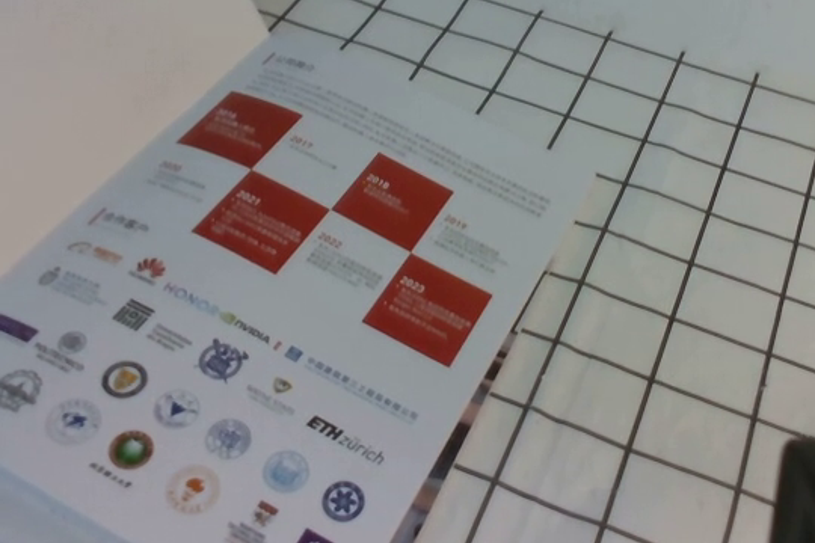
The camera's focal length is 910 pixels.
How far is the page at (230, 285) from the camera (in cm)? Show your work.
Actual size ≈ 21.4 cm
Edge pixels: (85, 203), (459, 415)
Size in the image = √((459 − 85)² + (415 − 203)²) = 430 px
Distance from the camera = focal length × actual size / size in the image = 910 × 21.4 / 430 = 45.3 cm
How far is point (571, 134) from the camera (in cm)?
52.9
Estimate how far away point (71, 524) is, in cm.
35.9
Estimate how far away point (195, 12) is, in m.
0.531
